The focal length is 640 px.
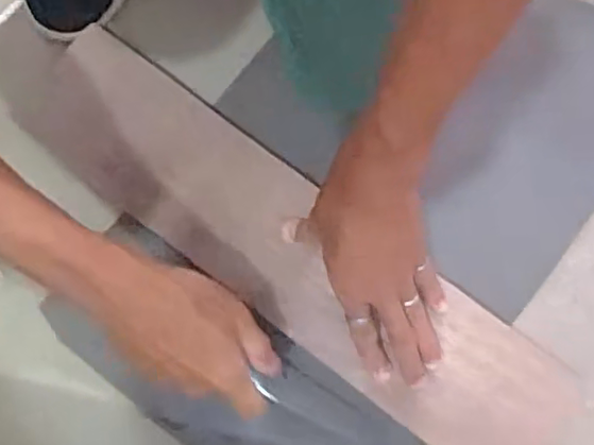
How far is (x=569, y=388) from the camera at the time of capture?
484mm

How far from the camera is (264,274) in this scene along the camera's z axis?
0.491 m

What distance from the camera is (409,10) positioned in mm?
303

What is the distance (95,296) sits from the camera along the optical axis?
14.43 inches

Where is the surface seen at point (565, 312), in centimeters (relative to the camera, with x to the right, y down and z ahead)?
(20.8, 7.0, 49.9)

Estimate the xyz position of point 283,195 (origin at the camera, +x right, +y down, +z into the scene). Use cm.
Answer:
(-1.1, -2.1, 50.7)

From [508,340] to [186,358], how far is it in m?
0.248

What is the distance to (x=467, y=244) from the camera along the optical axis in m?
0.521

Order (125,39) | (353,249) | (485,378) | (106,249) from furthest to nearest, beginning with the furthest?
(125,39), (485,378), (353,249), (106,249)

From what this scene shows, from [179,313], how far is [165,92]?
0.231m

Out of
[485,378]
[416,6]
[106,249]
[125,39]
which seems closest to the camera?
[416,6]

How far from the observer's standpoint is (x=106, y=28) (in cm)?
55.5

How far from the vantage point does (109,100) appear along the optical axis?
1.750 feet

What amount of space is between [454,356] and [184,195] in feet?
0.800

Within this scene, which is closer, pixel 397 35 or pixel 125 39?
pixel 397 35

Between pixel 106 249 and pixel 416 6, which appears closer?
pixel 416 6

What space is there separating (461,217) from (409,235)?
4.48 inches

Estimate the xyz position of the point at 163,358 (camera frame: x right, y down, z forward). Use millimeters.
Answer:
(-81, 83, 389)

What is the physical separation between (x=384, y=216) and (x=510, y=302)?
158 mm

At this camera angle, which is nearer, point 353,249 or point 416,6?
point 416,6

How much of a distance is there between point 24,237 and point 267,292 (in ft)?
0.641

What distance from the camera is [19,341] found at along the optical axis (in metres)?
0.510

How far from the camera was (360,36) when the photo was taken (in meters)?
0.433
